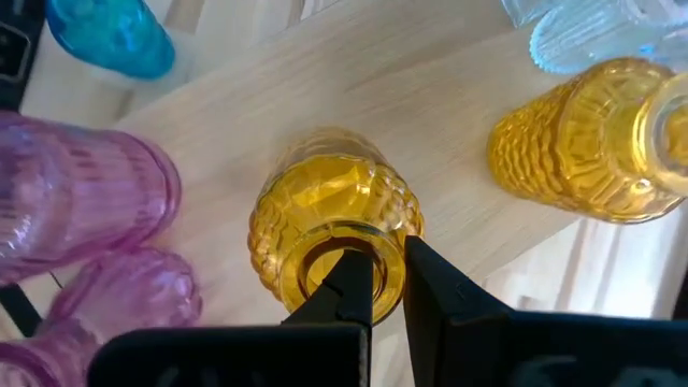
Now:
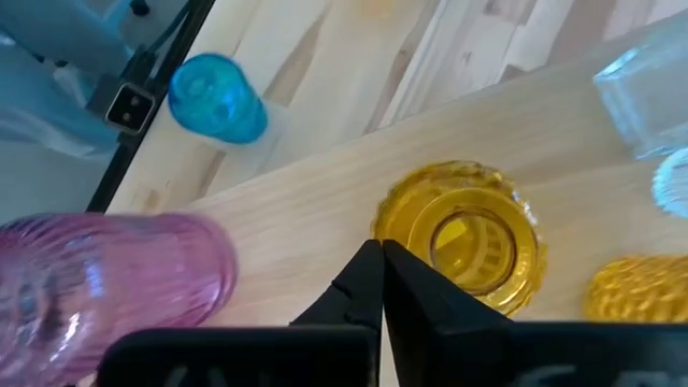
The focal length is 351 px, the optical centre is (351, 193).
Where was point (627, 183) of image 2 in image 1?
[510, 49]
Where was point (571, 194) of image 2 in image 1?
[468, 64]
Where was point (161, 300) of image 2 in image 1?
[109, 203]
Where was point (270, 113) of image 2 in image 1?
[176, 42]
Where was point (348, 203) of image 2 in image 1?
[277, 100]
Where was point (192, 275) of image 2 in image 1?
[135, 184]
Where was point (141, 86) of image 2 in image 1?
[5, 21]
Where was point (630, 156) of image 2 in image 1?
[512, 24]
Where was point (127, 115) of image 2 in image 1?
[1, 59]
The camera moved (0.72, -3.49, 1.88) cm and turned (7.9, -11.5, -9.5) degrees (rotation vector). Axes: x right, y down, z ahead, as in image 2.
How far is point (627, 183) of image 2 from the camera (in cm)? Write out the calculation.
Same point in image 1: (510, 49)
Lens distortion: small
With the camera's turn undone = (510, 49) rotated by (-7.9, 11.5, 9.5) degrees = (616, 124)
Shift in y = 124 − 183 = -59 px
Pixels from centre = 124 − 193 = -69 px
Depth = (focal length × move down − pixels from centre × move ahead) / shift = (351 × (-3.49) − (-69) × 1.88) / (-59) = (-1224.99 − (-129.72)) / (-59) = -1095.27 / (-59) = 18.6 cm
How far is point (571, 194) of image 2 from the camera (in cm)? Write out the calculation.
Same point in image 1: (468, 64)
Lens distortion: small
With the camera's turn undone = (468, 64) rotated by (-7.9, 11.5, 9.5) degrees = (564, 135)
Shift in y = 135 − 194 = -59 px
Pixels from centre = 135 − 193 = -58 px
Depth = (focal length × move down − pixels from centre × move ahead) / shift = (351 × (-3.49) − (-58) × 1.88) / (-59) = (-1224.99 − (-109.04)) / (-59) = -1115.95 / (-59) = 18.9 cm
